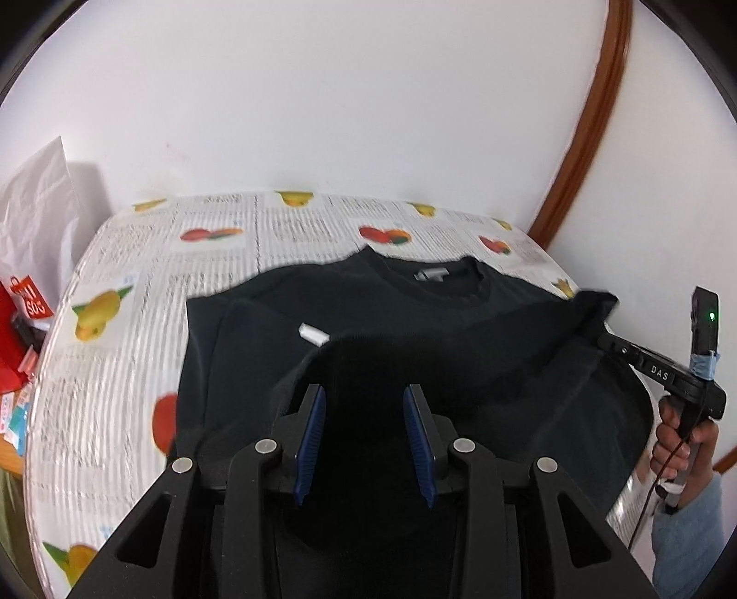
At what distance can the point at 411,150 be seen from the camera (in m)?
0.437

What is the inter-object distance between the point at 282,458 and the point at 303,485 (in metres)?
0.010

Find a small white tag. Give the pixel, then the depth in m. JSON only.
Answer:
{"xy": [313, 334], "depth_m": 0.220}

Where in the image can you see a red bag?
[9,349]

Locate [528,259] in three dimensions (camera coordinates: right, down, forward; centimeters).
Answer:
(34.2, -12.2, 50.3)

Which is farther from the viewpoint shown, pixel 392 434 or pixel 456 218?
pixel 456 218

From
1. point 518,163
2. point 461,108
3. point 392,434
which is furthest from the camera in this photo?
point 518,163

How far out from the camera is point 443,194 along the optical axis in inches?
20.80

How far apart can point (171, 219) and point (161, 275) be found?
0.126 meters

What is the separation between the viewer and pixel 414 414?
9.2cm

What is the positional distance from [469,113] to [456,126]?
40mm

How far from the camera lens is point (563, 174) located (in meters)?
0.533

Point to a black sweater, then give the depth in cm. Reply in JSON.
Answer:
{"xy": [415, 318], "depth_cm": 27.2}

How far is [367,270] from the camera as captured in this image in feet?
0.989

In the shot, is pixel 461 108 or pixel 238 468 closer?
pixel 238 468

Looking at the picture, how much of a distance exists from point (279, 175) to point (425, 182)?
0.909 ft

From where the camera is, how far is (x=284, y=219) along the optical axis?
14.44 inches

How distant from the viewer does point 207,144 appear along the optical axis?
1.041 ft

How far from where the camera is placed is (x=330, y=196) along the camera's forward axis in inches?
17.67

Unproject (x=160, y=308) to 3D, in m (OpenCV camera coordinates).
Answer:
(-0.191, -0.009, 0.216)
